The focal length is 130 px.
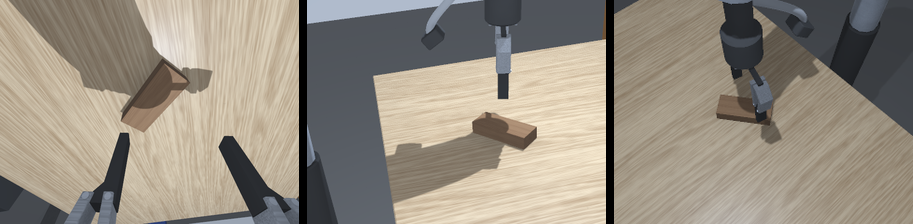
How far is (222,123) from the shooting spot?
271mm

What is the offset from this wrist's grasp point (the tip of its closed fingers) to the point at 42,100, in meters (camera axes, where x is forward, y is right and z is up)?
(0.082, -0.212, 0.052)

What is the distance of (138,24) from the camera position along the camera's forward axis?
0.553ft

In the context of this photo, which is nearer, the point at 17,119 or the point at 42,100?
the point at 42,100

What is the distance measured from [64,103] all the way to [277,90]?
14.58 inches

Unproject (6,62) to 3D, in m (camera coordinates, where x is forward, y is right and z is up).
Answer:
(0.191, -0.206, 0.072)

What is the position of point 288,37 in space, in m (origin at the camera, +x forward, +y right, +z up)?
(0.182, 0.190, 0.103)

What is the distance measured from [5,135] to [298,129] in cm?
61.7

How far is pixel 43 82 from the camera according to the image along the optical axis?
210 millimetres

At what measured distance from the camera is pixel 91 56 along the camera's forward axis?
0.190 metres

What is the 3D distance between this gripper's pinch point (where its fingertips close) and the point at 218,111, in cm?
15.1

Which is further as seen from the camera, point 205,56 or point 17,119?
point 17,119

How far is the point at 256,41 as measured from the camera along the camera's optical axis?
18.4 cm

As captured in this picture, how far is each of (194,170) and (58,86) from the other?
37.2 cm

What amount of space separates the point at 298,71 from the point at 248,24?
4.86 inches

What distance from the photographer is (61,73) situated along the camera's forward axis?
0.667ft

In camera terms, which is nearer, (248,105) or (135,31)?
(135,31)

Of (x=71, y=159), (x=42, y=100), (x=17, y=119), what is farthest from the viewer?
(x=71, y=159)

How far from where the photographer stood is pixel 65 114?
247 mm

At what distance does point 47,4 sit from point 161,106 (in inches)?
7.49

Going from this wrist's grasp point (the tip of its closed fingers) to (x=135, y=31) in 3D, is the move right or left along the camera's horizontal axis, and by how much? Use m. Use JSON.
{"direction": "left", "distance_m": 0.047}

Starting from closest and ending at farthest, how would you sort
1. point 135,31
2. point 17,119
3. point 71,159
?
1. point 135,31
2. point 17,119
3. point 71,159

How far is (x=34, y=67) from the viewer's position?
0.645ft

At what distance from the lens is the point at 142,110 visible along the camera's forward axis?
8.44 inches

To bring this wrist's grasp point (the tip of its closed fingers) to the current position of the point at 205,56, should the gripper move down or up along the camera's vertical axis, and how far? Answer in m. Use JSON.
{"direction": "up", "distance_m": 0.113}

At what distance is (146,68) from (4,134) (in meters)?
0.321

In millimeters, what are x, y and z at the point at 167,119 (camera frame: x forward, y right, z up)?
(259, 34, -13)
